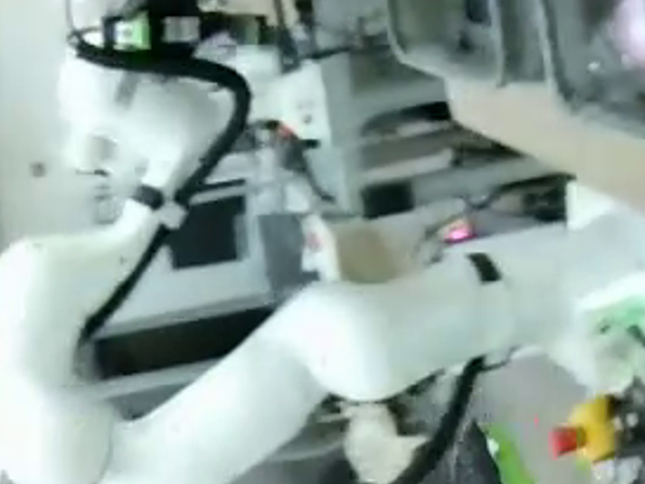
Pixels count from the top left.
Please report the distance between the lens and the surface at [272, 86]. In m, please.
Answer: Approx. 2.464 meters
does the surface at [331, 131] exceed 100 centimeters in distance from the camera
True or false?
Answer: True
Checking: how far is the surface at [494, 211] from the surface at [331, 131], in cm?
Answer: Approx. 60.1 centimeters
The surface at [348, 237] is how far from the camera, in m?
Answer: Approx. 2.471 meters
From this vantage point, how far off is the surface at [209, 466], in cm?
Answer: Approx. 87.0 centimeters
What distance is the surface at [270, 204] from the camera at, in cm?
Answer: Approx. 308.1 centimeters
